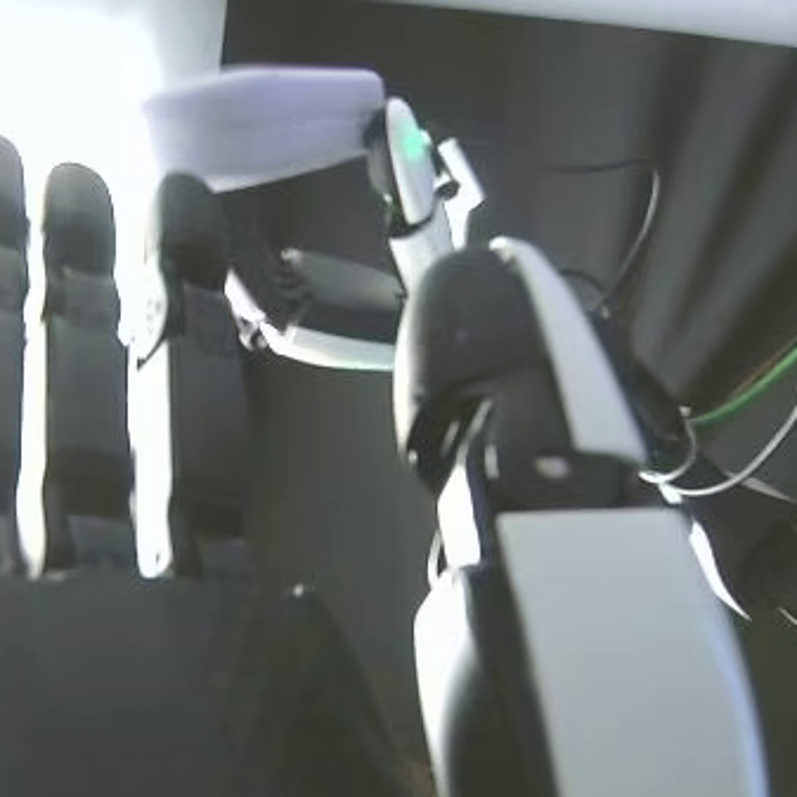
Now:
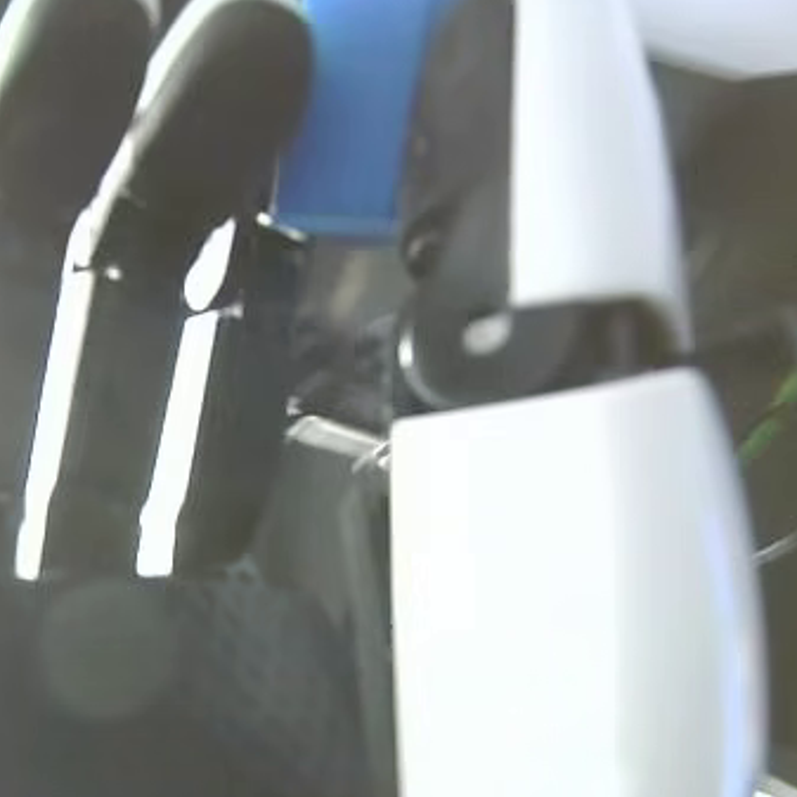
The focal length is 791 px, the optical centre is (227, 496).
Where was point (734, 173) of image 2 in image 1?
out of view
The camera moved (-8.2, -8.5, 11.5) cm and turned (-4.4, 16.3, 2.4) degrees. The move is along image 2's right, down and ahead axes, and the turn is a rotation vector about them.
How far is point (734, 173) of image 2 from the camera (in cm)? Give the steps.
Same point in image 1: out of view, so can't triangulate
Estimated depth ≈ 78.7 cm
